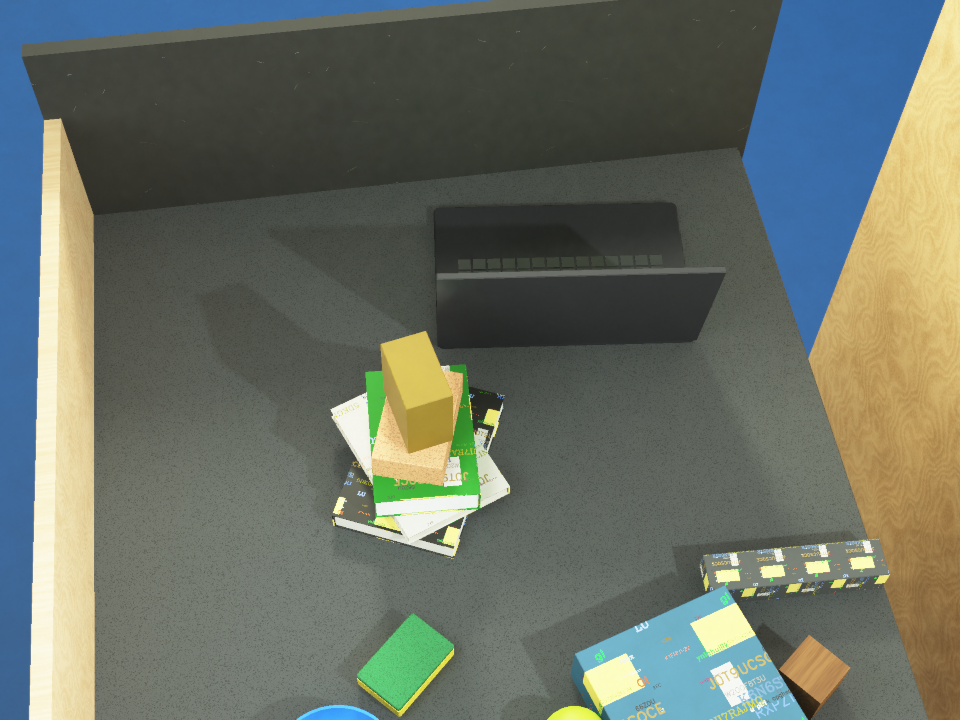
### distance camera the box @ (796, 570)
about 5.1 feet

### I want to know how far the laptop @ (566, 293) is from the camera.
about 5.2 feet

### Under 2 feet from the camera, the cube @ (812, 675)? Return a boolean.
false

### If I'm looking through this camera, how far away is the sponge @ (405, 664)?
about 4.9 feet

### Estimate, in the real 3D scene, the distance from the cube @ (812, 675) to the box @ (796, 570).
about 0.4 feet

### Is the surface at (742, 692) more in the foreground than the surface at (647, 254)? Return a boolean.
true

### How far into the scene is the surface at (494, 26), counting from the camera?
about 5.5 feet

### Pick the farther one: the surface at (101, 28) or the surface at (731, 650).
the surface at (101, 28)

